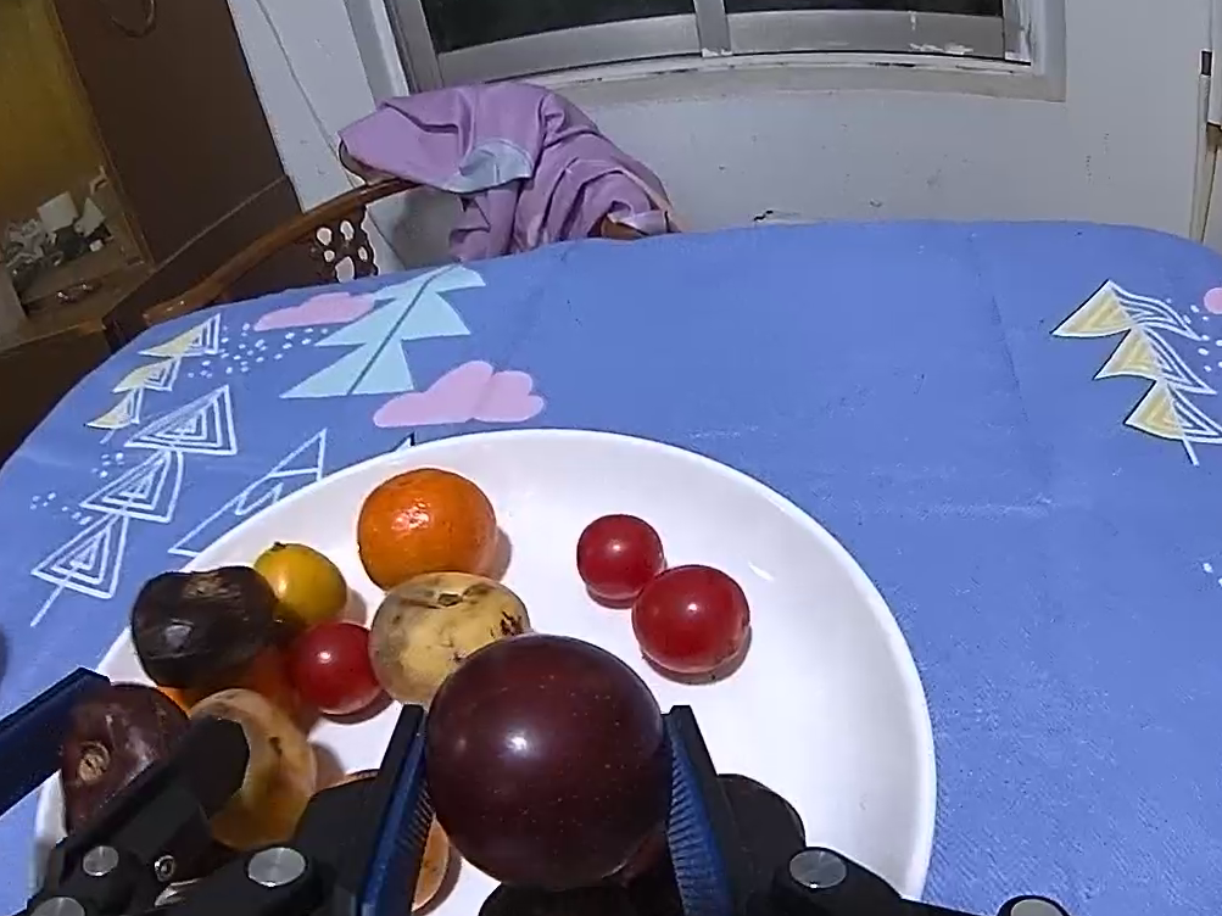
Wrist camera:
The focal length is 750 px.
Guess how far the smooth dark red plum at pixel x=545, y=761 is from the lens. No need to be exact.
Depth: 10cm.
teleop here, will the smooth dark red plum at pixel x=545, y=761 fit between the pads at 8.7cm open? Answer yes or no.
yes
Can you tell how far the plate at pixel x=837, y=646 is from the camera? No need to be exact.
Approximately 19cm.
